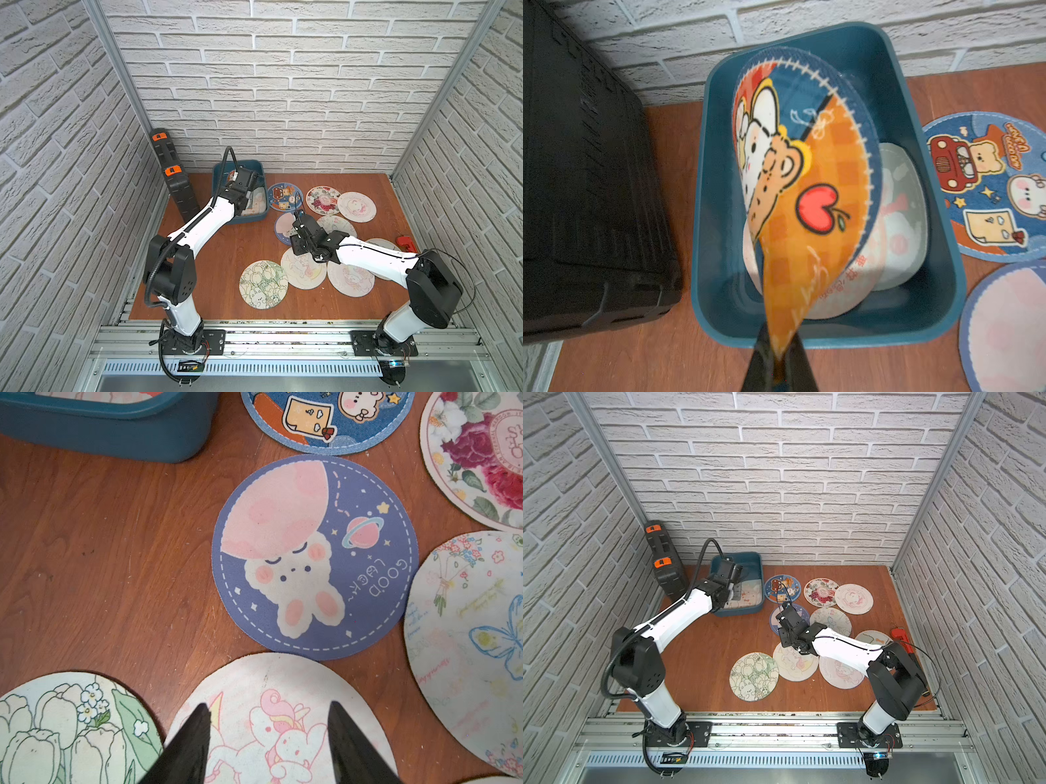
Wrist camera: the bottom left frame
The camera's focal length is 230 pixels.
* **required vertical TCP shift to the rose-printed round coaster at pixel (509, 458), wrist frame:** Up by 0.096m
* **TCP correction for the pale green tulip coaster at pixel (47, 731):** Left by 0.177m / down by 0.085m
* **sideways and up-down TCP shift to the sleeping bunny at pixel (310, 555):** Right by 0.033m / up by 0.025m
* **remaining stroke from fingertips to the cream butterfly coaster at pixel (515, 641):** 0.080m
